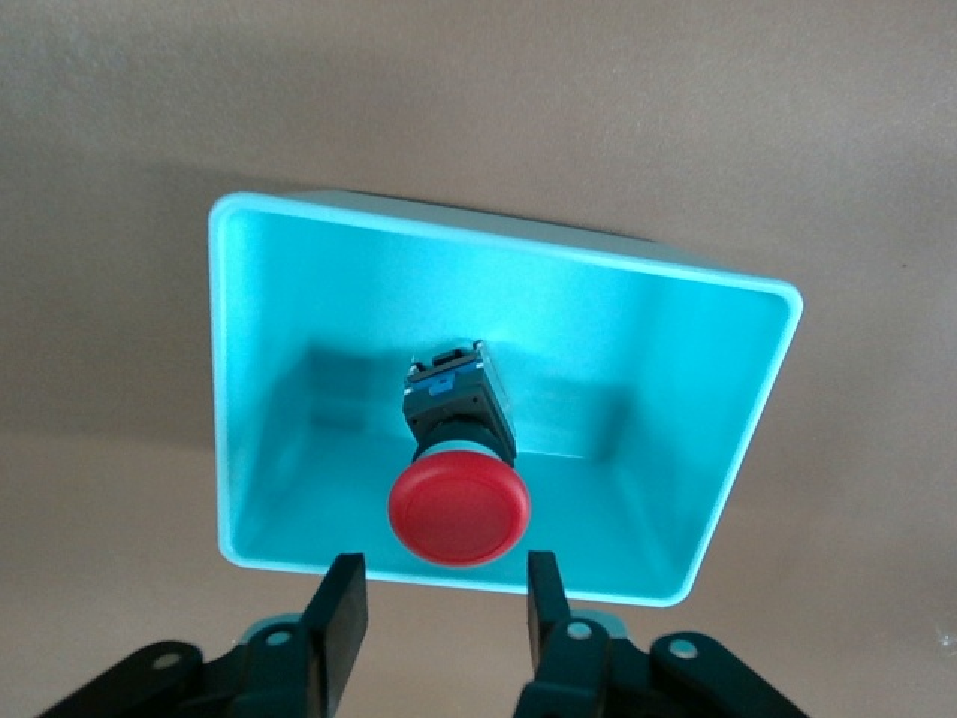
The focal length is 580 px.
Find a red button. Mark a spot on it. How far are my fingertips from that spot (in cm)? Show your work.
Where the fingertips would meet: pixel (446, 584), depth ~ 16.4 cm
Red button: pixel (459, 507), depth ~ 15.6 cm
Ahead = object depth - fingertip depth = 15.6 - 16.4 = -0.8 cm
Right of the fingertips ~ 0.4 cm
Down from the fingertips ~ -2.4 cm
Straight-line distance = sqrt(ahead**2 + right**2 + down**2) = sqrt((-0.8)**2 + 0.4**2 + (-2.4)**2) = 2.6 cm
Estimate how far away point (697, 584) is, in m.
0.276
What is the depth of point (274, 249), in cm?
16.6
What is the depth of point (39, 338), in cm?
21.4
